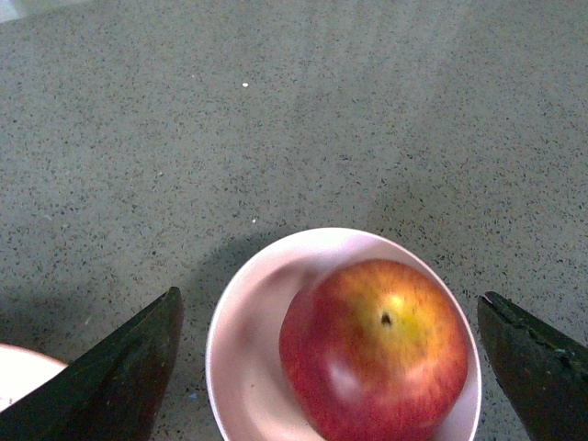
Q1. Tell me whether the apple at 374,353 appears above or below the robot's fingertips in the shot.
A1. Below

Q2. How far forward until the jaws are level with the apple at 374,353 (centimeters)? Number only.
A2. 0.9

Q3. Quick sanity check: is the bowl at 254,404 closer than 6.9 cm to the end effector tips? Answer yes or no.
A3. No

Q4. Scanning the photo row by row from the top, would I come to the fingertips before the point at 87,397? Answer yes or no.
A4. Yes

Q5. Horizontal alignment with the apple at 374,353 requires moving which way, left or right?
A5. right

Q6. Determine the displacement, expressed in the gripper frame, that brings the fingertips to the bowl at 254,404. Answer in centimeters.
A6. left: 2.7 / down: 8.6 / forward: 2.7

